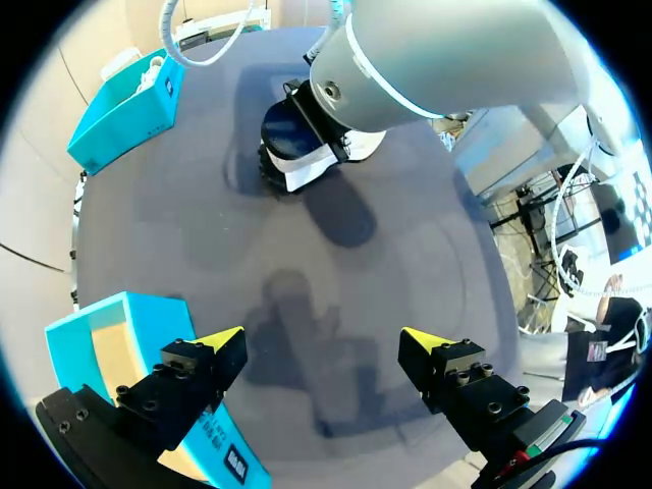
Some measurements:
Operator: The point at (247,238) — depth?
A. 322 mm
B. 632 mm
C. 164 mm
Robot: A.
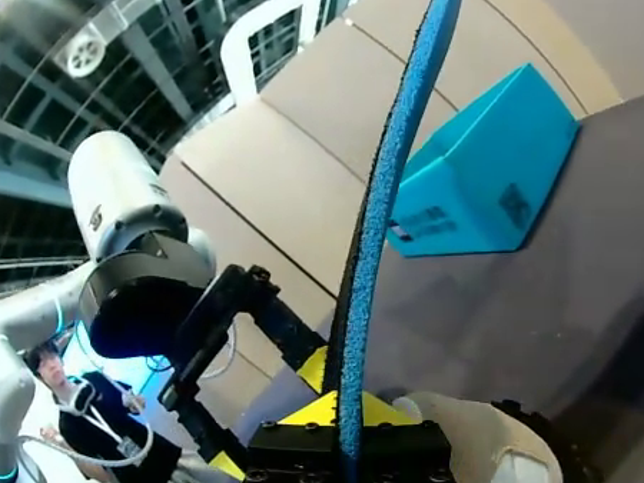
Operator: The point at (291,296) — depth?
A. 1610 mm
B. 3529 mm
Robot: A.
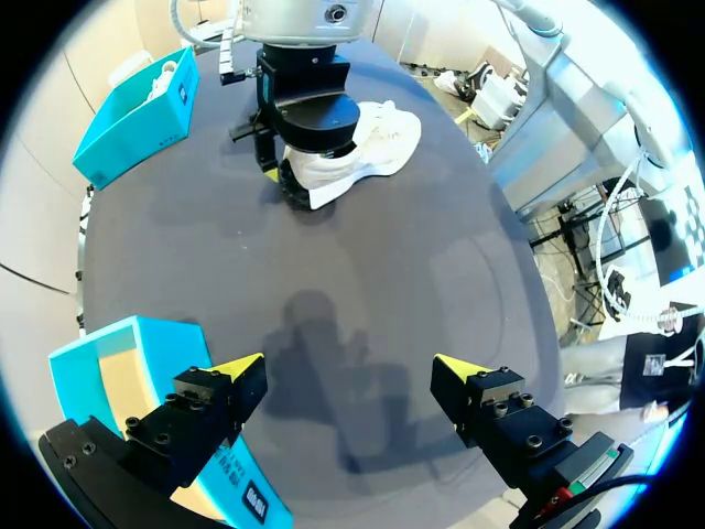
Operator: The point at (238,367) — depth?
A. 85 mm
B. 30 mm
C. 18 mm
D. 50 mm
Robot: A.
